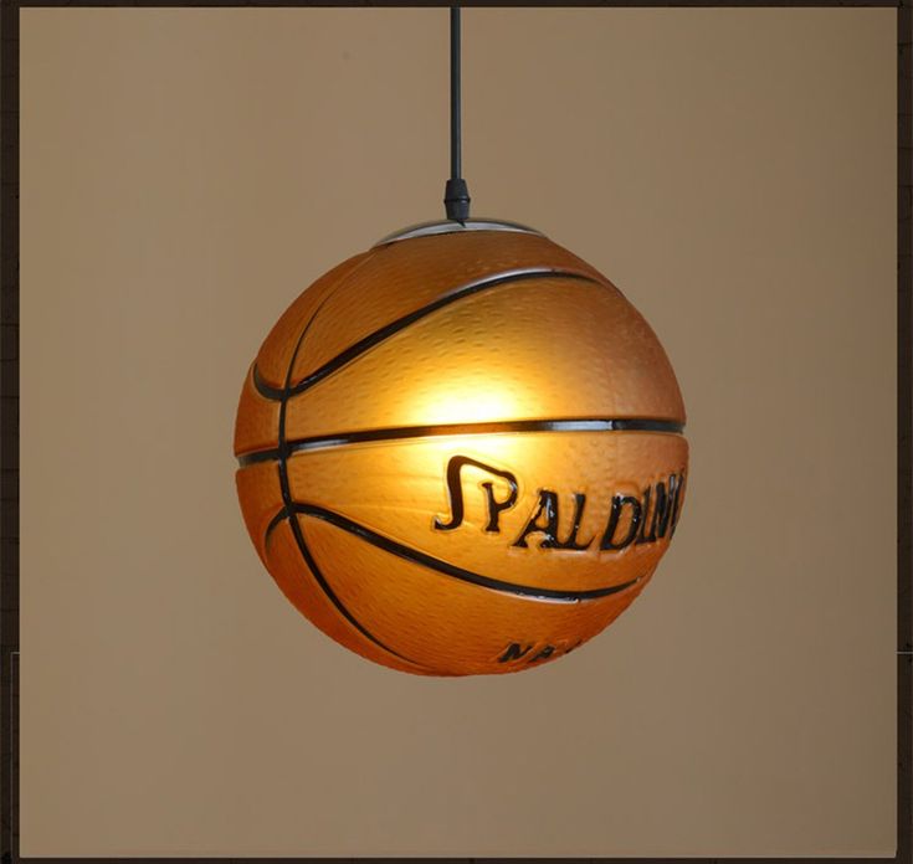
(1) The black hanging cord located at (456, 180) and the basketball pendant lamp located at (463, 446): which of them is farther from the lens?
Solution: The black hanging cord
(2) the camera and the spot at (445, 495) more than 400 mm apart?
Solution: Yes
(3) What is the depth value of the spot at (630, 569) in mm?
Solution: About 966 mm
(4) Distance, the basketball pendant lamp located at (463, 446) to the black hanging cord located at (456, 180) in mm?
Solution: About 210 mm
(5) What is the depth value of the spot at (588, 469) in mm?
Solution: About 922 mm
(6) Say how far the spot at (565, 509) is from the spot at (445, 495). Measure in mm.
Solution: About 63 mm
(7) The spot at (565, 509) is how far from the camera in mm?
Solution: About 915 mm
